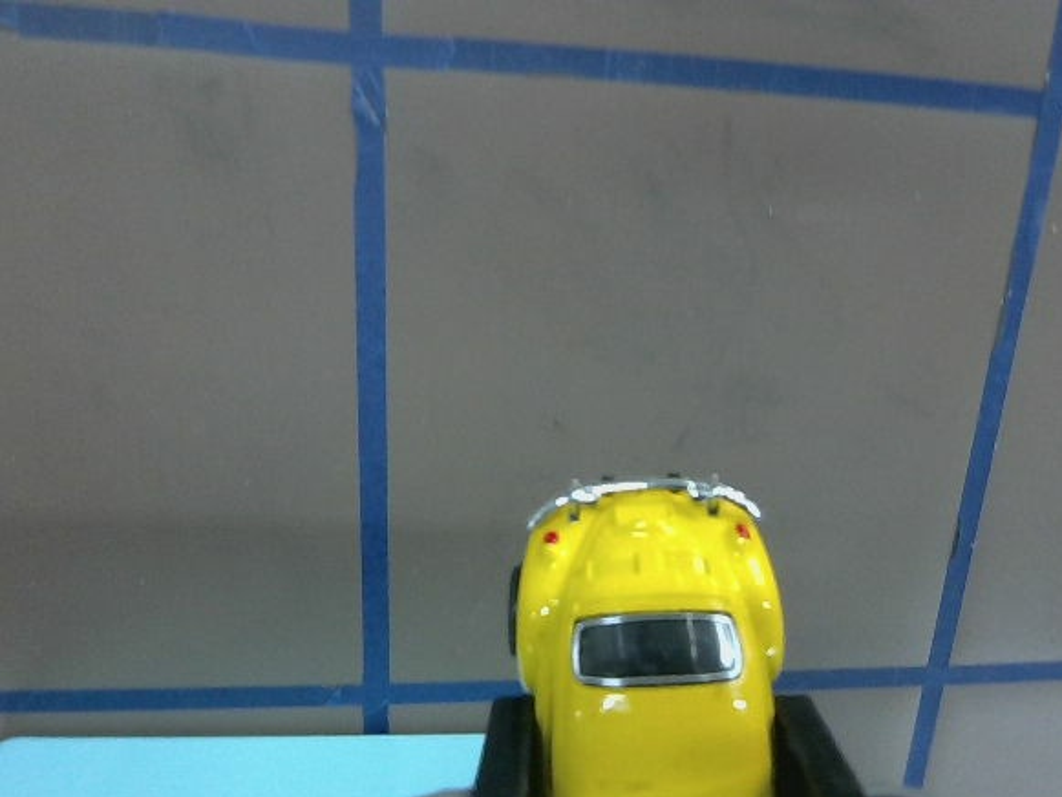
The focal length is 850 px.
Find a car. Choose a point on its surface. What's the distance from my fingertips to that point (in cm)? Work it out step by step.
Where the fingertips would meet: at (653, 750), depth ≈ 16.0 cm
Car: at (647, 613), depth ≈ 13.4 cm
Forward = object depth − fingertip depth = 13.4 − 16.0 = -2.6 cm
Right of the fingertips ≈ -0.3 cm
Down from the fingertips ≈ -3.2 cm
Straight-line distance = √(forward² + right² + down²) = √((-2.6)² + (-0.3)² + (-3.2)²) = 4.1 cm
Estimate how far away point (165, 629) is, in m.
0.318
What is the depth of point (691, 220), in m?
0.299
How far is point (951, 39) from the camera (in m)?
0.292
